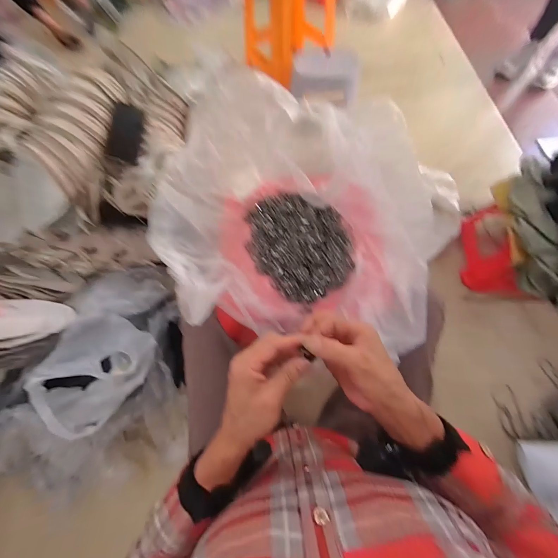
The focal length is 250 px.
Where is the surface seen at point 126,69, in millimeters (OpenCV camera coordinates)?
(-402, -555, 655)

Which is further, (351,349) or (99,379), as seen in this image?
(99,379)

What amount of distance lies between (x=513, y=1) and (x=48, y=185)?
234.3 cm

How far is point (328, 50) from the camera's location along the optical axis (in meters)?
1.11

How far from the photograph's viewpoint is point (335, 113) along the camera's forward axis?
1.164 feet

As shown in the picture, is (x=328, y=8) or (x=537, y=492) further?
(x=328, y=8)

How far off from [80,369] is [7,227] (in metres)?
0.44

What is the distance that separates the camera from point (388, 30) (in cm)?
148.5

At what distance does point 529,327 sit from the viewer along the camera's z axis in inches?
33.59

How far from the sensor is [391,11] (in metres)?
1.51

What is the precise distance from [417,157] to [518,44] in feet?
2.56

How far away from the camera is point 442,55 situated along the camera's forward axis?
1.33 m

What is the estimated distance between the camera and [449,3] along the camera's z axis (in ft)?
5.58

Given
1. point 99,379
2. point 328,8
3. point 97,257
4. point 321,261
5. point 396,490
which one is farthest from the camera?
point 328,8

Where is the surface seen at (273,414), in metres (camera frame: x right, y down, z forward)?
(-0.006, 0.131, 0.240)

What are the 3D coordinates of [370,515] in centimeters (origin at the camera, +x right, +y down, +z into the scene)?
(7.2, 18.5, 19.4)

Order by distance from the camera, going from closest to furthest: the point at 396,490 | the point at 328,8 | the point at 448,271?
the point at 396,490
the point at 448,271
the point at 328,8

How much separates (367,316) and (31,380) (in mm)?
753

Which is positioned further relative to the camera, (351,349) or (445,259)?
(445,259)

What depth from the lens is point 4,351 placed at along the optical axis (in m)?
0.60

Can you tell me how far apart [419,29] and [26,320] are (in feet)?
7.50

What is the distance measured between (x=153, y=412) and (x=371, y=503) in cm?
65.3

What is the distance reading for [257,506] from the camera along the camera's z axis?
214mm
